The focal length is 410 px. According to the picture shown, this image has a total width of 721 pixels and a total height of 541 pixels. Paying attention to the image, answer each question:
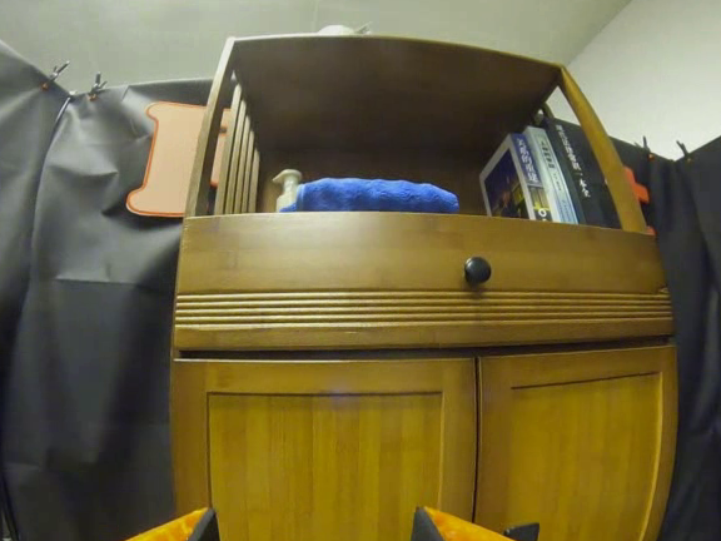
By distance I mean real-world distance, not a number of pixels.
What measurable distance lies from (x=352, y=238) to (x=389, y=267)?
4.6 cm

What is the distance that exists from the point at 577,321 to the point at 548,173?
11.98 inches

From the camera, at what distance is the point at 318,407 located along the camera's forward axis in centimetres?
30.7

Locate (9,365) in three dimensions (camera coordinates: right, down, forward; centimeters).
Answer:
(-55.1, 14.5, 43.4)

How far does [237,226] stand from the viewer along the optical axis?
363mm

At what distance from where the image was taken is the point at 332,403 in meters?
0.31

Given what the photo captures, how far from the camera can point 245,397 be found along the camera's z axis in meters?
0.30

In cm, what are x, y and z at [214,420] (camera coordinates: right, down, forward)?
(-12.0, 13.9, 29.2)

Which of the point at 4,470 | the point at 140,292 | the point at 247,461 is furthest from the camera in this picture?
the point at 140,292

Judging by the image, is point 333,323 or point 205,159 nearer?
point 333,323

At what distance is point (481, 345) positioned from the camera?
0.34 metres

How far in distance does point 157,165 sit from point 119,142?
131 millimetres

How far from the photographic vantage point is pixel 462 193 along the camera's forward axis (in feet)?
2.53

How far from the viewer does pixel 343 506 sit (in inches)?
11.13

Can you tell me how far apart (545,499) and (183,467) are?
346 millimetres

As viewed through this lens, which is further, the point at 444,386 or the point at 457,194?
the point at 457,194

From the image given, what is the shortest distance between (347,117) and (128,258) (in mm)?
506

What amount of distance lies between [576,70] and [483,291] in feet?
6.90

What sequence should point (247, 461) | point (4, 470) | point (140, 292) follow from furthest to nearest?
point (140, 292), point (4, 470), point (247, 461)

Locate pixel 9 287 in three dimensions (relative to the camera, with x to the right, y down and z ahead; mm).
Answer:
(-559, 4, 462)

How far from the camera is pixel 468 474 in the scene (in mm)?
303

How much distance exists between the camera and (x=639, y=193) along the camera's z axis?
89.0 centimetres

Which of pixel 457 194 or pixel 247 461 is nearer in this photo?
pixel 247 461
